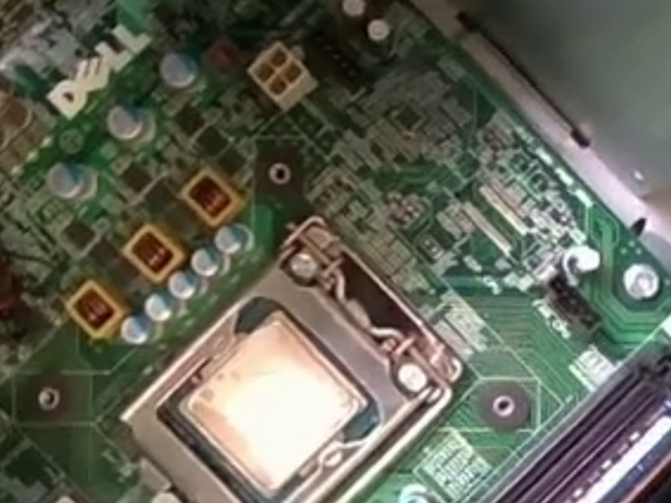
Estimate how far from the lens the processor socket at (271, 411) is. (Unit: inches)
Approximately 8.4 in
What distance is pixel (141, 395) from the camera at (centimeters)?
Approximately 21.9 cm
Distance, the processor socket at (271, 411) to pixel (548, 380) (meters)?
Approximately 0.065 m
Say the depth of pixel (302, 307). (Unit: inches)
Approximately 8.5 in
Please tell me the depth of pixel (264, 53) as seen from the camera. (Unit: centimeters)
Approximately 21.1 cm
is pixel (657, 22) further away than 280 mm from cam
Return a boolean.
False
